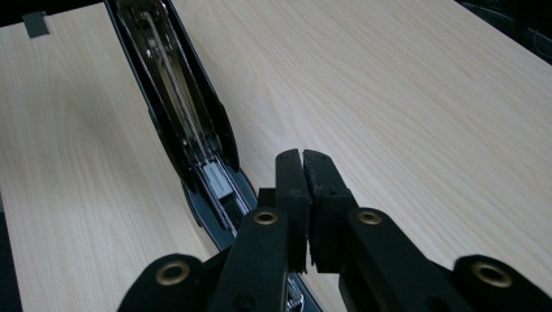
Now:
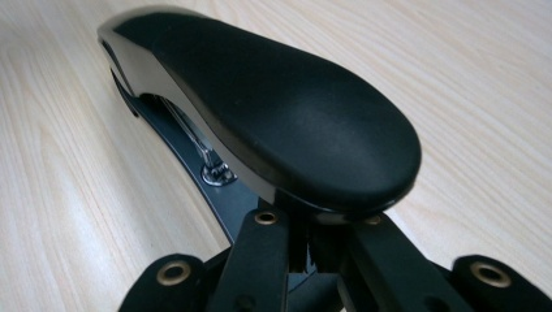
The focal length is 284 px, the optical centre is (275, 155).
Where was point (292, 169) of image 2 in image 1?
moved
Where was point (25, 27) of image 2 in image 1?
[96, 115]
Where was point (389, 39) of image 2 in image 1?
[439, 149]
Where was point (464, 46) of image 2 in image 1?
[512, 161]
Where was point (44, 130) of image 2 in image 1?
[116, 236]
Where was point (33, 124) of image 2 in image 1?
[105, 227]
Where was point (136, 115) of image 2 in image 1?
[200, 225]
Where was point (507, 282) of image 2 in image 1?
on the gripper
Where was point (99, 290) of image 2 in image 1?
out of view
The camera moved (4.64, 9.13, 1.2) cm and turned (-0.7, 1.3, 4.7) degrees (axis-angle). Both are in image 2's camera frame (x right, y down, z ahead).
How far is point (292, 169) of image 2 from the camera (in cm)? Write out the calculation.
Match in image 1: it moved, so can't triangulate
Estimated depth ≈ 6.7 cm
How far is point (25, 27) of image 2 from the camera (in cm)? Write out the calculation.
Match in image 1: (96, 115)
Lens distortion: small
Without the rotation = (96, 115) rotated by (0.7, -1.3, -4.7) degrees = (84, 126)
Shift in y = 126 − 27 = 99 px
Pixels from centre = 126 − 155 = -29 px
Depth = (focal length × move down − pixels from centre × move ahead) / shift = (284 × 9.13 − (-29) × 1.2) / 99 = (2592.92 − (-34.8)) / 99 = 2627.72 / 99 = 26.5 cm
